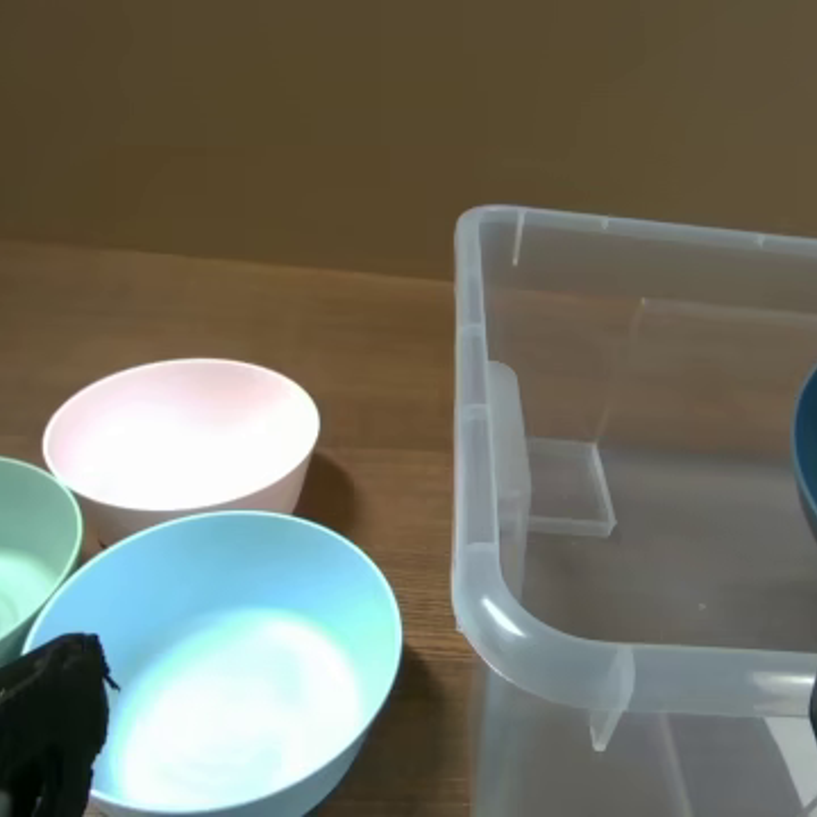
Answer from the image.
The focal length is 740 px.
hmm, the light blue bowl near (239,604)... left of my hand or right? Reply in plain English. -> In the photo, the light blue bowl near (239,604) is found to the left of the gripper.
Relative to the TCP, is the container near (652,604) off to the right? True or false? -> True
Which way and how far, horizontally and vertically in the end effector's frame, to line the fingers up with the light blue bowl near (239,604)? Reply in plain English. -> The alignment correction needed for the light blue bowl near (239,604) in the gripper frame is 3.6in left and 5.1in down.
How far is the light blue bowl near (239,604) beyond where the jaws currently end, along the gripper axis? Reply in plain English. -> The approach-axis offset between the TCP and the light blue bowl near (239,604) is 6.4in.
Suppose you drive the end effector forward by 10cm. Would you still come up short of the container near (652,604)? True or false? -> True
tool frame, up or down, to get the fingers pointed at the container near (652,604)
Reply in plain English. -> In gripper coordinates, the vertical direction toward the container near (652,604) is down.
